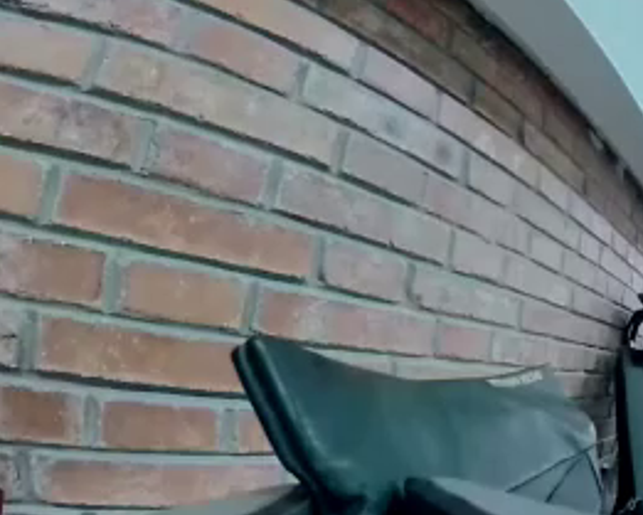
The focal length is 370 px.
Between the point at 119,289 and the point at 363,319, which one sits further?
the point at 363,319

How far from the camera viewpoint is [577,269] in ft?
2.089

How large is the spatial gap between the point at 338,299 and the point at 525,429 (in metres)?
0.242

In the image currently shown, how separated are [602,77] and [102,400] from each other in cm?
78.5

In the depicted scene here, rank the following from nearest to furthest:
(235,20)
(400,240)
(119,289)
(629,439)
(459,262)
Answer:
1. (119,289)
2. (235,20)
3. (400,240)
4. (459,262)
5. (629,439)

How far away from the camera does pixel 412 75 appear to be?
1.443 feet

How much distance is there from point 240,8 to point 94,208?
235 millimetres

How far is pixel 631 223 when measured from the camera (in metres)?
0.787

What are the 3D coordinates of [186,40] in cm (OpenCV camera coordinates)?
(-12.6, -20.1, 32.0)

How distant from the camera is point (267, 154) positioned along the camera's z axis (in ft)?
1.166

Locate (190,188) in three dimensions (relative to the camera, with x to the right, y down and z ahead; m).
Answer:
(-0.114, -0.061, 0.323)

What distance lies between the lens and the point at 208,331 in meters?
0.325

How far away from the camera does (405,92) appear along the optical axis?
43.4cm

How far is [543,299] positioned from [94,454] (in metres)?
0.665

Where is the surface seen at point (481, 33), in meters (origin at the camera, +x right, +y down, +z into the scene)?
(0.233, -0.350, 0.502)

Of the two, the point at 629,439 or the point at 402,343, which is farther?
the point at 629,439

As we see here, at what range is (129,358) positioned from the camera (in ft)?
0.963

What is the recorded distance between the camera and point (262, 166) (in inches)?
13.90

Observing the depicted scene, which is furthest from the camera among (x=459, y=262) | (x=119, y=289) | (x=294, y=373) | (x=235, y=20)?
(x=459, y=262)

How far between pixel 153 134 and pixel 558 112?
67.1 centimetres

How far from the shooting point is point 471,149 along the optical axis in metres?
0.488

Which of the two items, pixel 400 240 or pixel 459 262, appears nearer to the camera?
pixel 400 240

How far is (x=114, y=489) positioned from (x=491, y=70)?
70.3cm
